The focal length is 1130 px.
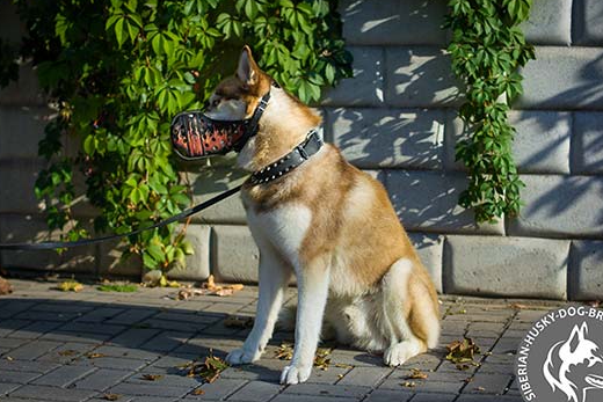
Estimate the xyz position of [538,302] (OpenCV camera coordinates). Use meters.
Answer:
(1.46, 0.63, 6.96)

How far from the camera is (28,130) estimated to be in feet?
25.5

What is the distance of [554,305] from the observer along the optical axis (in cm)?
690

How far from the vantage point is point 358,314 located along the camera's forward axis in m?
5.84

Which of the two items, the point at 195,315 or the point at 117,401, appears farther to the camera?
the point at 195,315

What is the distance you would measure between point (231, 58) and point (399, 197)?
1411 mm

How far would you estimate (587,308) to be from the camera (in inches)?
264

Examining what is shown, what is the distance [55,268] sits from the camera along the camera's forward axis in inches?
309

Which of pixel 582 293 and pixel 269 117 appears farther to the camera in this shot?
pixel 582 293

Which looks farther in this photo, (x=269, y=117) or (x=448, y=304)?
(x=448, y=304)

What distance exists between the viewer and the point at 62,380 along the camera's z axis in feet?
17.9

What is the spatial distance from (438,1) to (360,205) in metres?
1.82

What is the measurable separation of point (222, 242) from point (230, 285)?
0.95ft

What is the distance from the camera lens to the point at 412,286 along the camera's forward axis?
574 cm

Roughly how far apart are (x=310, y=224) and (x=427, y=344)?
3.16 ft

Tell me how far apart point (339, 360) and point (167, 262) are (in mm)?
2065

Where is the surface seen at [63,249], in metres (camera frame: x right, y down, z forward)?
(-1.65, 0.34, 7.79)

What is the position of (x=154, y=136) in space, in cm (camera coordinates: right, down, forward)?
(-94, -42, 721)

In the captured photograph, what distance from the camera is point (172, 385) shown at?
5.38 metres

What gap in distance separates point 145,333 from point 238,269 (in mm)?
1241

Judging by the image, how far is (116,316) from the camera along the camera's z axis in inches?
263
